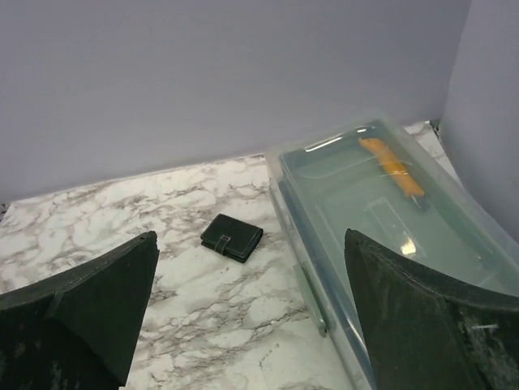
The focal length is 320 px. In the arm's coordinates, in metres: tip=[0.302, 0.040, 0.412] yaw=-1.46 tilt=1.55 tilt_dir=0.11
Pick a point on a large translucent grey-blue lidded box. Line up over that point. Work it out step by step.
Large translucent grey-blue lidded box: pixel (389, 211)
Going straight down, the gripper lands at: (322, 383)
Offset right in the image ≈ 0.118 m
Offset up in the image ≈ 0.155 m
Image right, in the arm's axes = (cos(yaw), sin(yaw)) = (cos(-1.46), sin(-1.46)) = (0.111, -0.994)
Image up, in the arm's axes = (-sin(yaw), cos(yaw)) = (0.994, 0.111)
Move = offset right × image right + offset up × image up = 0.118 × (0.111, -0.994) + 0.155 × (0.994, 0.111) = (0.167, -0.100) m
Target = tip + move = (0.302, 0.040) + (0.167, -0.100) = (0.469, -0.060) m
Distance to move = √(0.167² + (-0.100)²) = 0.195 m
Lined up already (within 0.02 m)? 0.195 ≥ 0.02, so no
